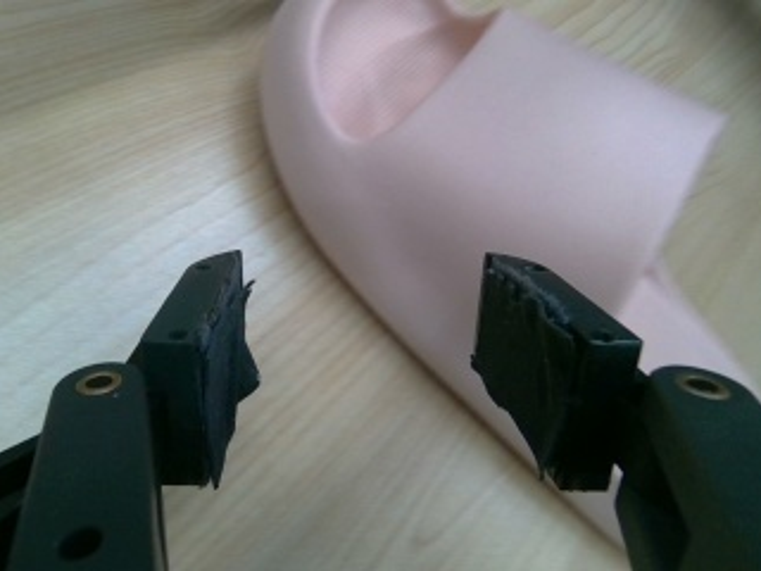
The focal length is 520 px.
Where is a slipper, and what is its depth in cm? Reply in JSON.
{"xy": [467, 139], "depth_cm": 14.3}
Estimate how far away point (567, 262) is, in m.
0.133
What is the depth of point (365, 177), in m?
0.150
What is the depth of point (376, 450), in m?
0.160
